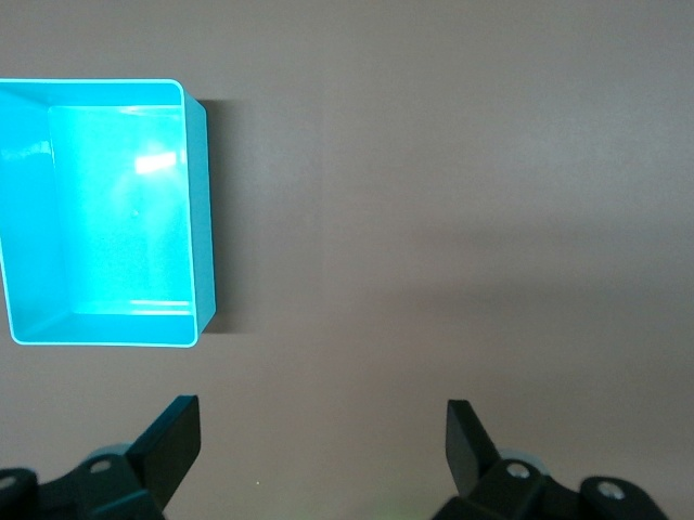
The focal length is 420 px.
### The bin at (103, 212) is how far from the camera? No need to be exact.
about 603mm

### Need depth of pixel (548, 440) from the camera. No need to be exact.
about 657mm

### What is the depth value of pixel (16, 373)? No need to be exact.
about 647mm

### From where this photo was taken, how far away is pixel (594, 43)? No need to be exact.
about 552mm

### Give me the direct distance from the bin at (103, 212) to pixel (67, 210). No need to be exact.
about 52mm

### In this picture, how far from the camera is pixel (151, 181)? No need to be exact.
about 595mm

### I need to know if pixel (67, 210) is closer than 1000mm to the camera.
yep

